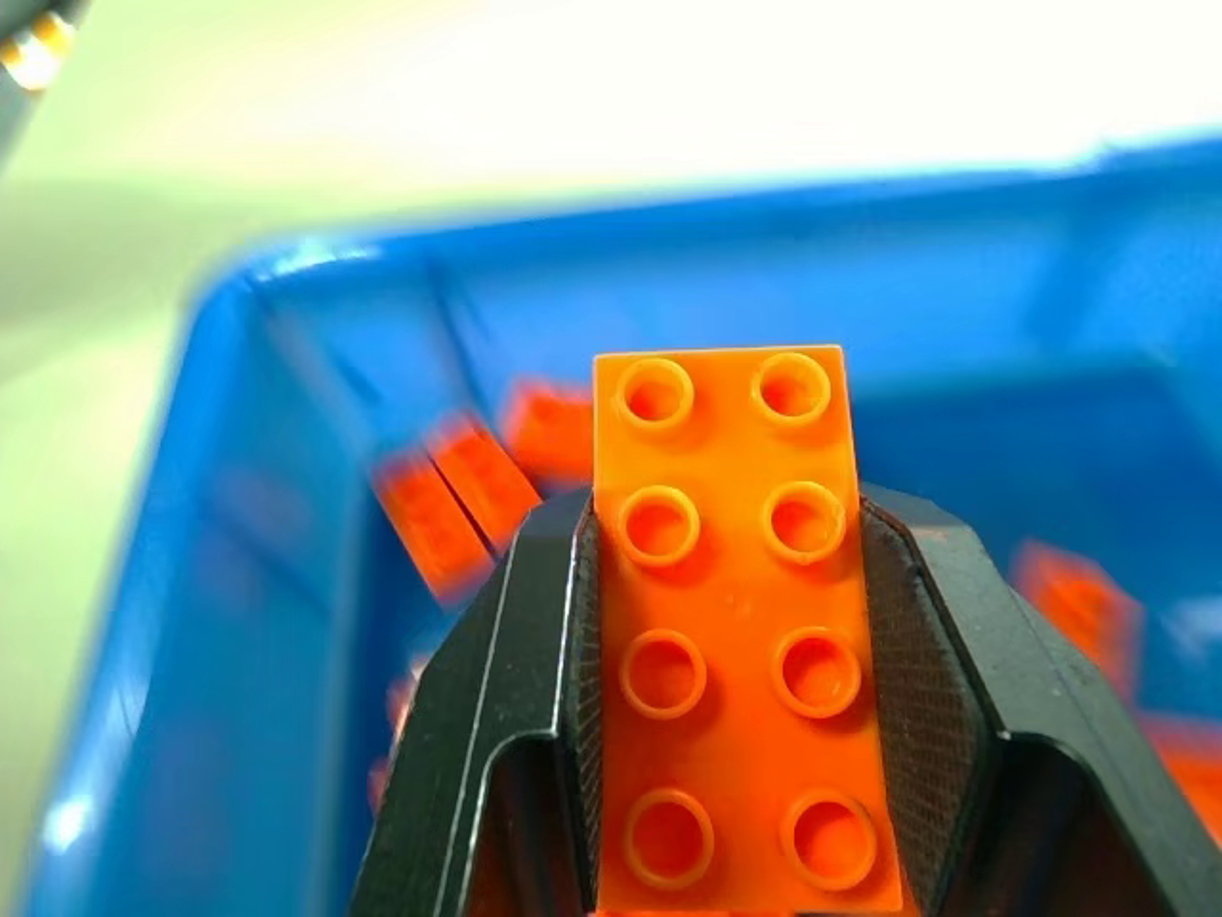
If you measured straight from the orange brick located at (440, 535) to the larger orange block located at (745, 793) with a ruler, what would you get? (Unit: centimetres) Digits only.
10.3
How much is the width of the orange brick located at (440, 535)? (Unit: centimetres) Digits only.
1.5
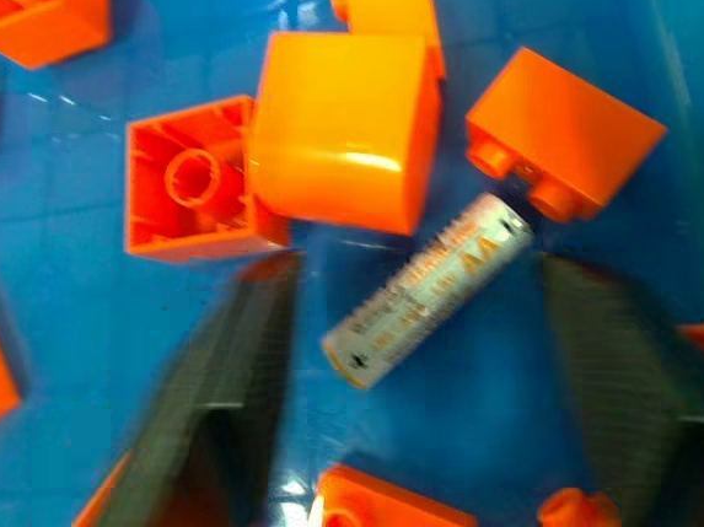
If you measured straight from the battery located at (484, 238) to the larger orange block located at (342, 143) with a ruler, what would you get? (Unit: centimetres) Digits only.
3.5
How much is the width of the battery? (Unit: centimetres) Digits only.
1.3
